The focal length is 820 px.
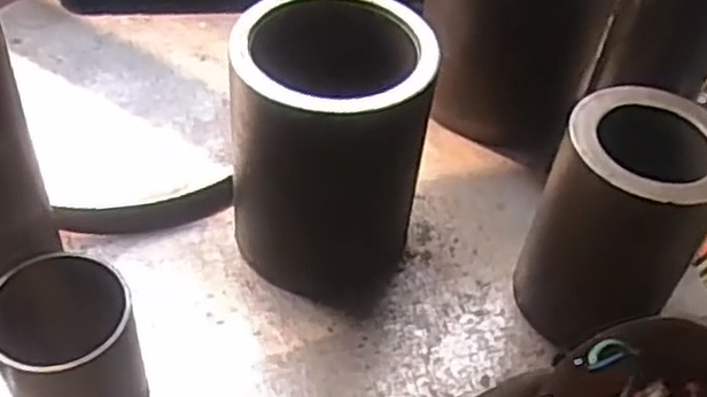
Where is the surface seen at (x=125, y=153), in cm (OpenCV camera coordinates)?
(-15.4, -3.1, 55.1)

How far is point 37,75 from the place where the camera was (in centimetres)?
60.4

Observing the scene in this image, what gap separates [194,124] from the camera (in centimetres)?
58.4

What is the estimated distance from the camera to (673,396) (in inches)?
13.07

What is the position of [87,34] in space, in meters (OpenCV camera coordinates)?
(-0.209, -0.128, 0.640)

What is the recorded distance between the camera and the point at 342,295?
0.504 metres

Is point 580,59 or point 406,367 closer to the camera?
point 406,367

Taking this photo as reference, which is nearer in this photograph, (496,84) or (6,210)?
(6,210)

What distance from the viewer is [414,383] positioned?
18.72 inches

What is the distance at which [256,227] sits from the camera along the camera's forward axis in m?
0.504

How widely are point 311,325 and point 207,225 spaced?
10.6 cm

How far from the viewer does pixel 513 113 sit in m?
0.614

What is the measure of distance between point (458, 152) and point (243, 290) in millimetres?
203

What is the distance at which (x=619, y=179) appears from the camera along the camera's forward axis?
0.411 meters

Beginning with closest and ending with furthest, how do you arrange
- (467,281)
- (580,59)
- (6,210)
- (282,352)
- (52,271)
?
(52,271), (6,210), (282,352), (467,281), (580,59)

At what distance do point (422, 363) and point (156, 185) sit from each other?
20.5 cm

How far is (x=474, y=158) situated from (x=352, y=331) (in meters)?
0.182

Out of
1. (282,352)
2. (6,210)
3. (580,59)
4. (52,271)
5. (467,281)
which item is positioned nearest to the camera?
(52,271)

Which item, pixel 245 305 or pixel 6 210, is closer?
pixel 6 210

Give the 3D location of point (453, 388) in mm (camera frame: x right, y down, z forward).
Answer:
(58, 110, 474)

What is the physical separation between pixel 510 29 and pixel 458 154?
9.7 centimetres

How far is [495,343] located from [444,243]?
82 millimetres

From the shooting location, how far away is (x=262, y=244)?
50.8 cm
